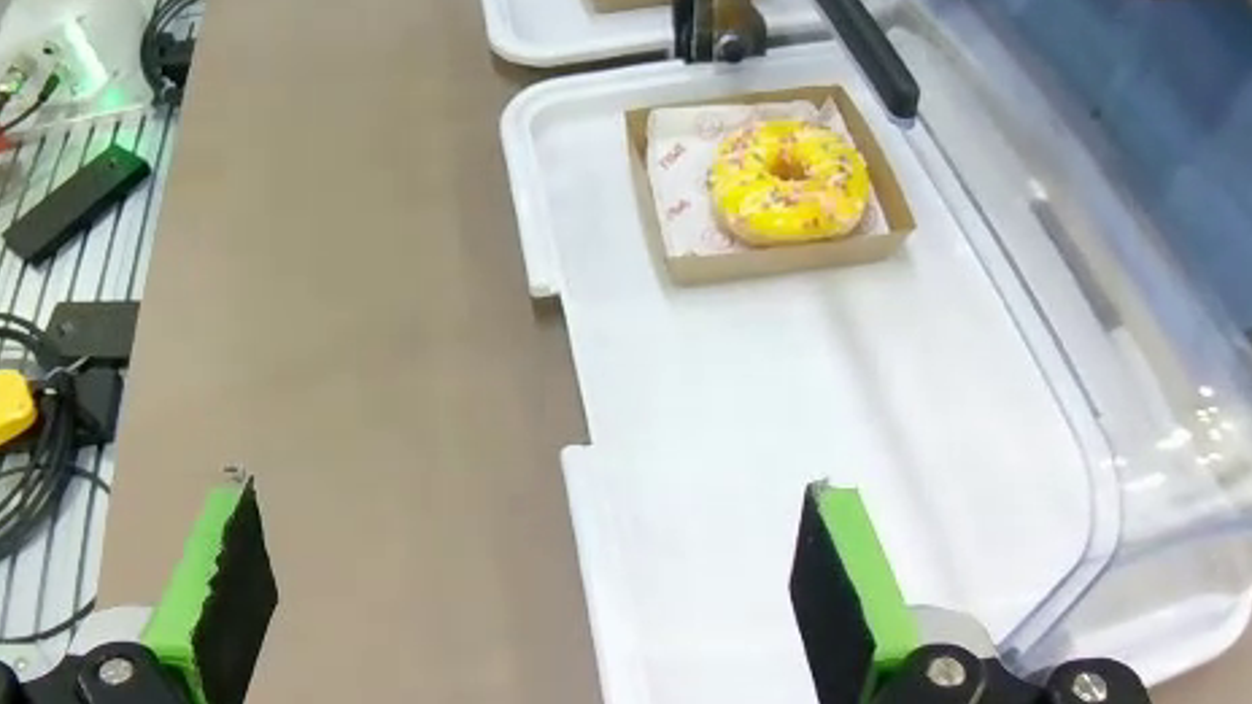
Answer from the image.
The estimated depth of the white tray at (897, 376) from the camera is 46.6 cm.
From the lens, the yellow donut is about 52.9 cm away.
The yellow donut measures 9.0 cm across.
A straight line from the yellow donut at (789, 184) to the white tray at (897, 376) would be 12.5 cm long.
